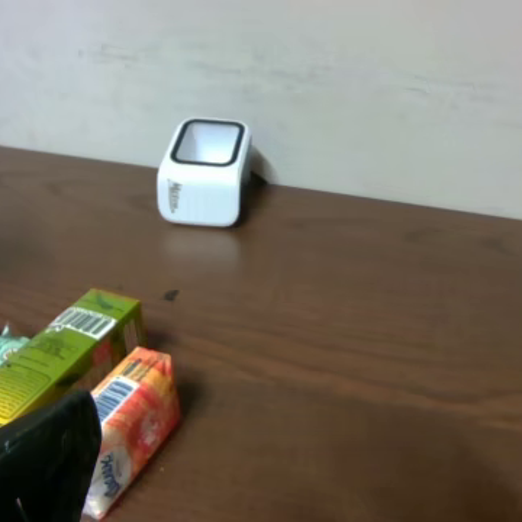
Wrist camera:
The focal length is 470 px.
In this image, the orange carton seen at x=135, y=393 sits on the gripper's left.
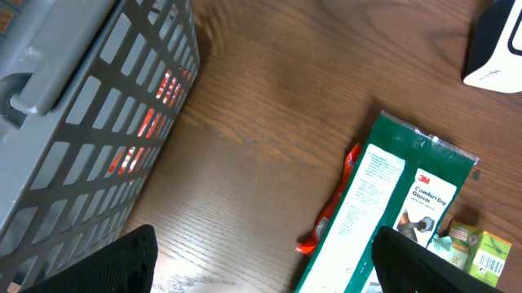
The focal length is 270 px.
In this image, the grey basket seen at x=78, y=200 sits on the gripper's left.
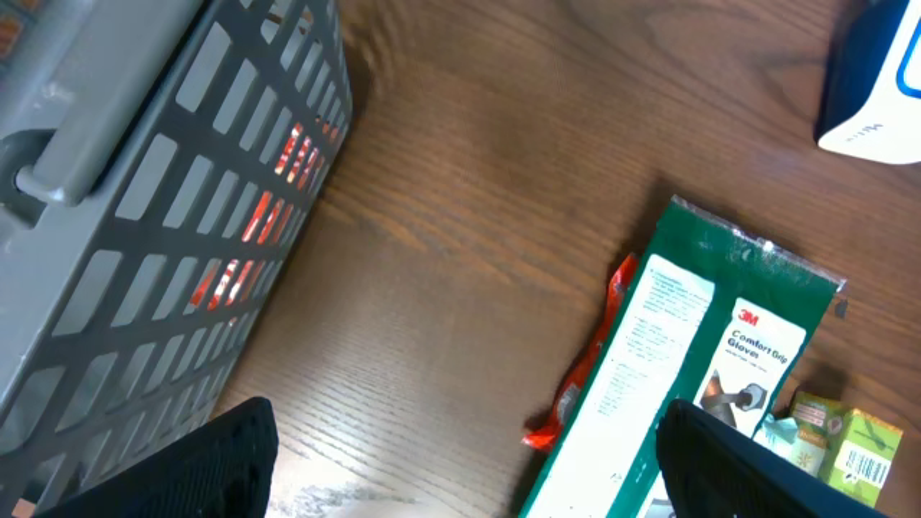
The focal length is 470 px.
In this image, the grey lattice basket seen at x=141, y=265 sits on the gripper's left.
